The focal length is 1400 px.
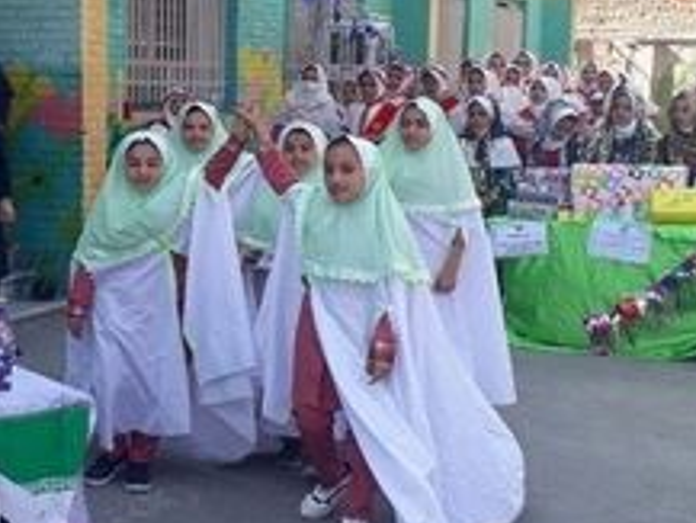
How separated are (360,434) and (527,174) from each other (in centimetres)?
521

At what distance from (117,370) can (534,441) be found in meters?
2.26

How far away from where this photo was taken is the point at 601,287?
9286mm

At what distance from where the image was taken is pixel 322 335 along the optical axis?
208 inches

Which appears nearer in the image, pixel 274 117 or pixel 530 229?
pixel 530 229

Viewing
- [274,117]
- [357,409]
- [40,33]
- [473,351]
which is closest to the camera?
[357,409]

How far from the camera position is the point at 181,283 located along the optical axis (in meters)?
6.22

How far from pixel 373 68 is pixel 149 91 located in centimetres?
295

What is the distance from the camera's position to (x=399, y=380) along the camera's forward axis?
5261 millimetres

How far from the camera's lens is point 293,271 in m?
5.99

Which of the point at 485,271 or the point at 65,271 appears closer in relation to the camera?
the point at 485,271

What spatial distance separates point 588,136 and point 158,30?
340 cm

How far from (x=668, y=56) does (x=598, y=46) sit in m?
1.98

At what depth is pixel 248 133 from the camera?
6.31 meters

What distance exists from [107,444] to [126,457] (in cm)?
10

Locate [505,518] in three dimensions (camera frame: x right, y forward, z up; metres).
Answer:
(0.59, 5.51, -0.98)

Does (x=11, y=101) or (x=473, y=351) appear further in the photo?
(x=11, y=101)

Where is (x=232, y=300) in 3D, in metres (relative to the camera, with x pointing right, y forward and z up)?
(-0.50, 6.08, -0.17)

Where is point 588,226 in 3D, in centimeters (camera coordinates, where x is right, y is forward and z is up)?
(152, 932, 23)

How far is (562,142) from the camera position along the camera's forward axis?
11.1 m

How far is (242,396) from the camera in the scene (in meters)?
6.18

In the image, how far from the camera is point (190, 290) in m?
6.05

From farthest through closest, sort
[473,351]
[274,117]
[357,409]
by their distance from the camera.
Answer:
[274,117] → [473,351] → [357,409]
